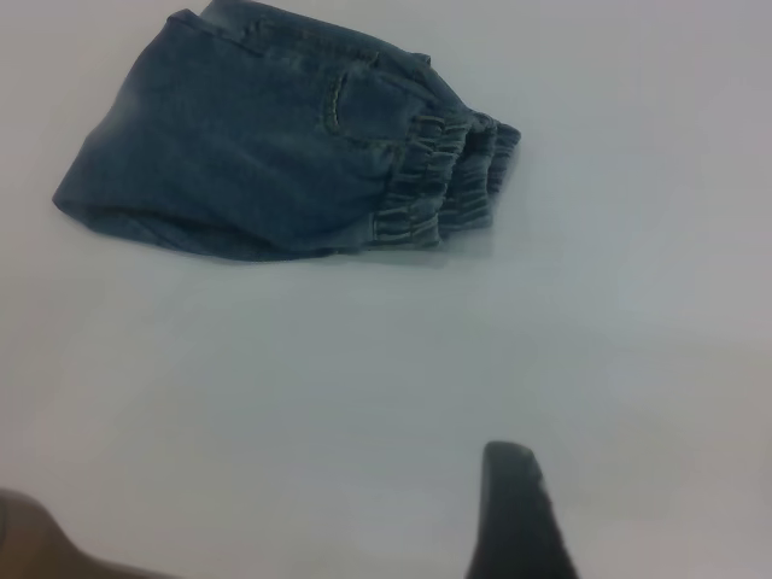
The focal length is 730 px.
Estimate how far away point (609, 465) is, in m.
0.42
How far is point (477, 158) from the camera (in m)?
0.54
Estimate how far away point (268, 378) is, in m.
0.46
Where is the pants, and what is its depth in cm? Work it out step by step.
Location: (267, 158)
Opposite edges: (116, 99), (492, 208)
Size in pixels = sqrt((492 - 116)^2 + (208 - 99)^2) = 391 px
Actual size ≈ 31.2 cm
Depth = focal length * actual size / size in pixels = 730 * 31.2 / 391 = 58.3 cm
